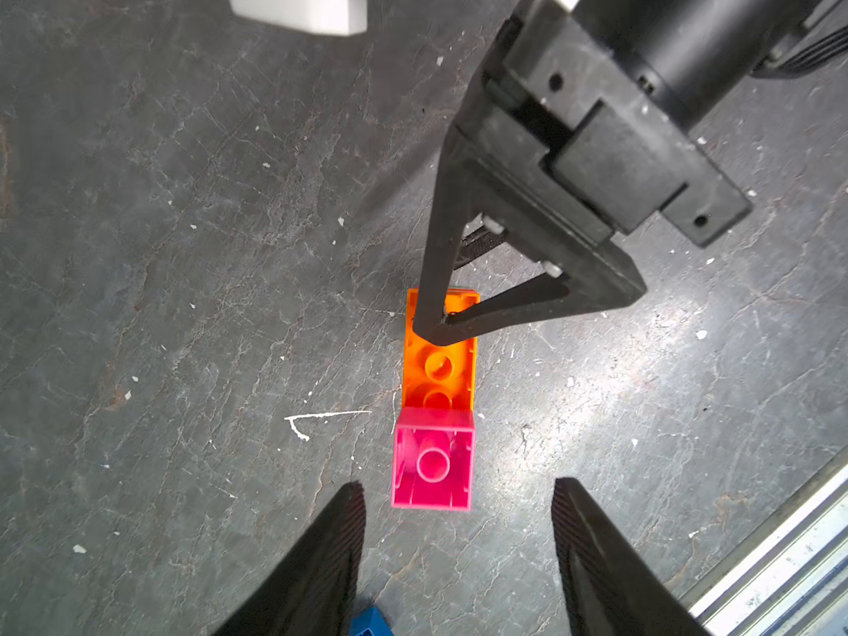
[request] How far forward, along the gripper's axis, is the square pink brick at (432, 462) from the tips of the jaws? No need to be exact.
[reply] 4 cm
[request] if the hand moves 2.9 cm straight ahead, does it still fall short of the long orange brick at (439, 363)
[reply] yes
[request] The square pink brick at (432, 462) sideways from the fingers: how far? No need to be exact.
[reply] left 1 cm
